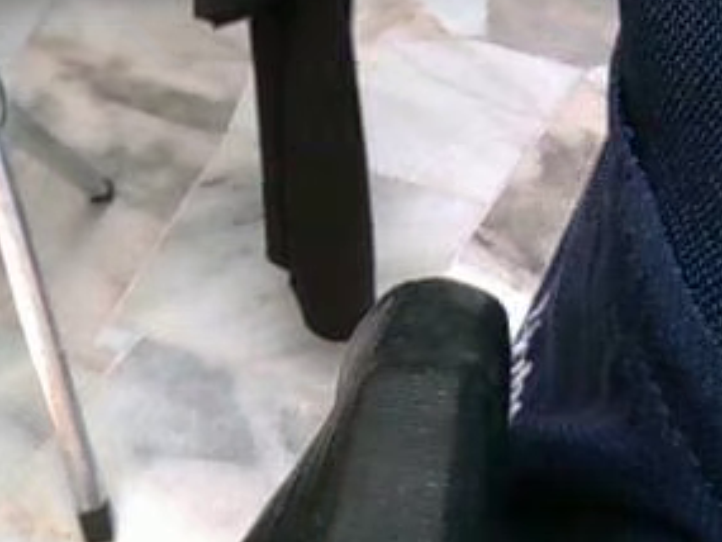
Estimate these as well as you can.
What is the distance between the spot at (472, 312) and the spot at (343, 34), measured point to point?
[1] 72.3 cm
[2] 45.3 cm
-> 1
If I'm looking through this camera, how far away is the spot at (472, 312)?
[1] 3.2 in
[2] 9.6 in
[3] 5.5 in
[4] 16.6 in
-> 1
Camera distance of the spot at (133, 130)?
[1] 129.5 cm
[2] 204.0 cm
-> 1
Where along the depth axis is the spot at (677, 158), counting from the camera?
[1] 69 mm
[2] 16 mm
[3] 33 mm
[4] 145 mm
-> 1
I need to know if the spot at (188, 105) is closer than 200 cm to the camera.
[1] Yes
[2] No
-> 1
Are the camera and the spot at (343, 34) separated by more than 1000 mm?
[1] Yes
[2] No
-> 2
